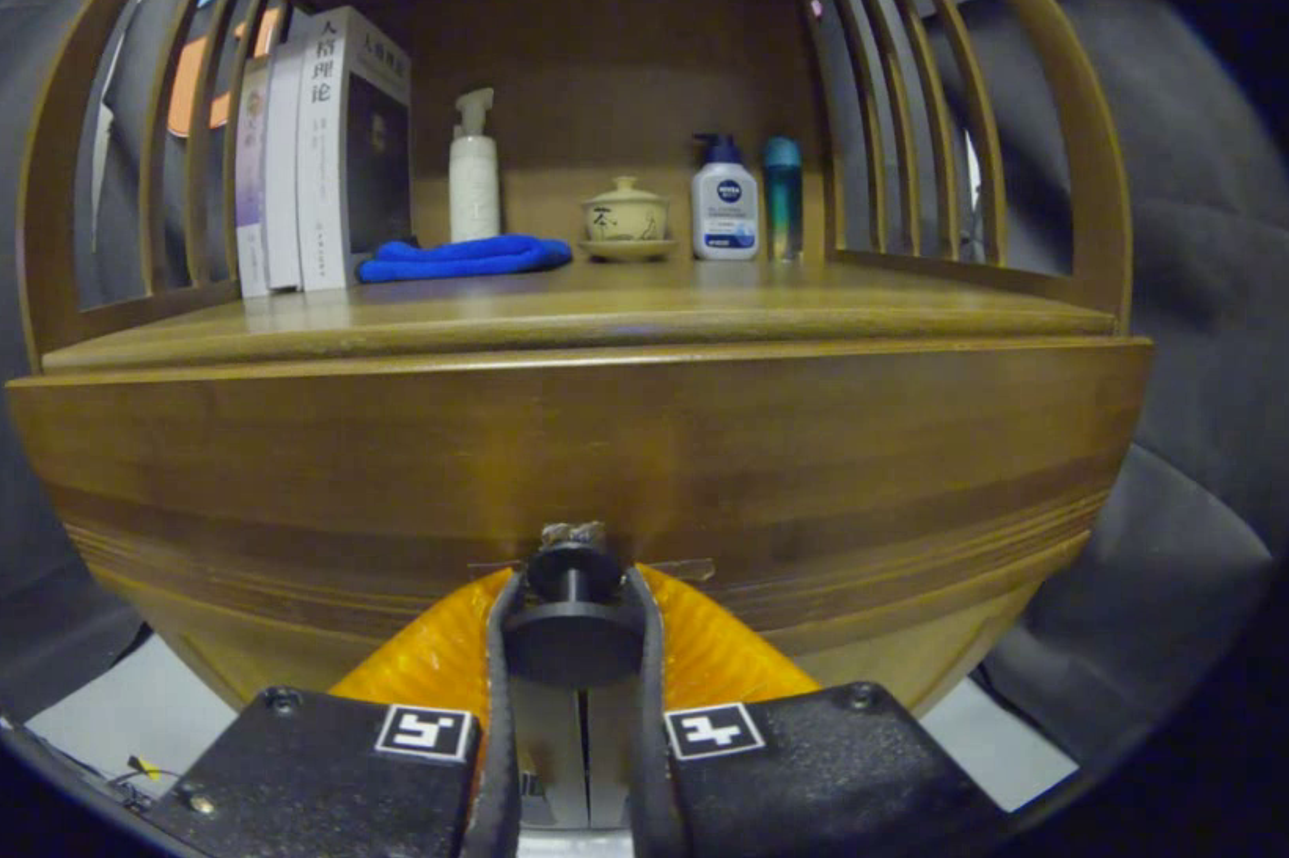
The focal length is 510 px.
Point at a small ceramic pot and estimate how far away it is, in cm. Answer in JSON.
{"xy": [626, 212], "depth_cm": 38.9}
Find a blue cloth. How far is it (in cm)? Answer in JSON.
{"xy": [514, 252], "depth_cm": 33.8}
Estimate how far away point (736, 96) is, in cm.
42.1
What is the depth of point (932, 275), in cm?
28.1
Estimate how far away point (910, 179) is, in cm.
30.1
